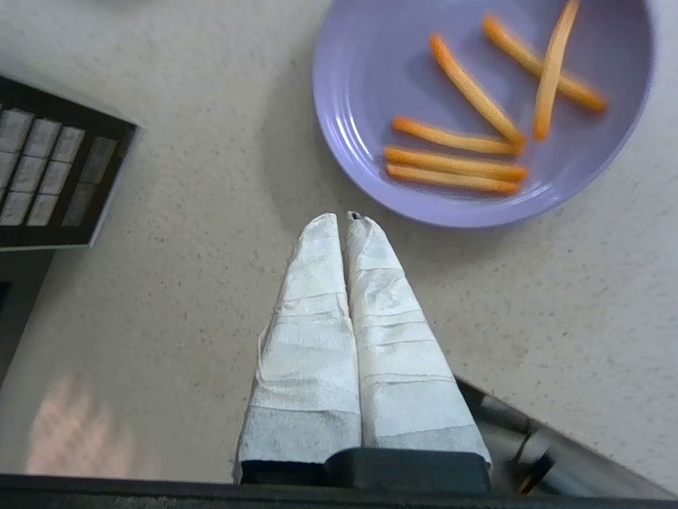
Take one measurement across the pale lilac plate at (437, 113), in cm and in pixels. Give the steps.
True size ≈ 19.0 cm
Opposite edges: (317, 113), (640, 113)
Apparent size = 640 − 317 = 323 px
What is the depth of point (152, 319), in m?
0.35
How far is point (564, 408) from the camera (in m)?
0.30
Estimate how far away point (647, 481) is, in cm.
29.0
